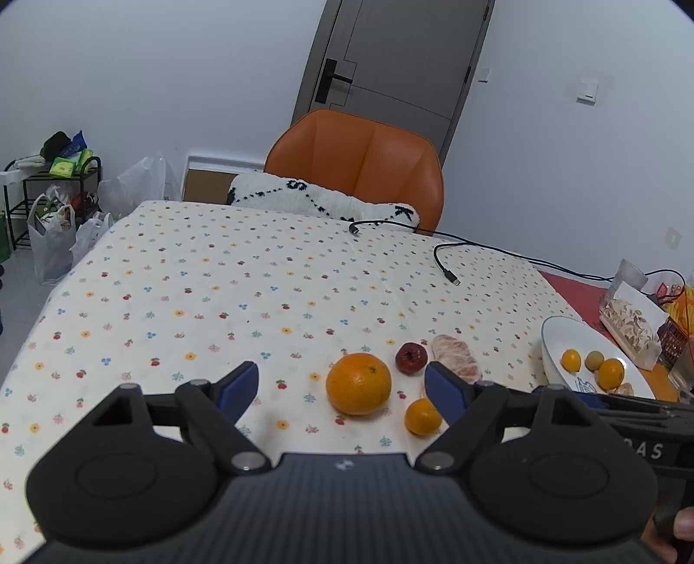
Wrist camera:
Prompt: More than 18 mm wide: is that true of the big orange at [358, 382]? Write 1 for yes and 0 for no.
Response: 1

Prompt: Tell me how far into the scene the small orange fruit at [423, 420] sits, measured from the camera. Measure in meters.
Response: Roughly 0.19 m.

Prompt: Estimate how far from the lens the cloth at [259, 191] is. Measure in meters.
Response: Roughly 0.73 m.

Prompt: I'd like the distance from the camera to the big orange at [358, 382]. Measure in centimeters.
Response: Roughly 19 cm.

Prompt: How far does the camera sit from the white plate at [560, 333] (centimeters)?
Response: Roughly 33 cm.

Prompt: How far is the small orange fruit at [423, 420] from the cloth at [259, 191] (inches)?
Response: Roughly 27 in.

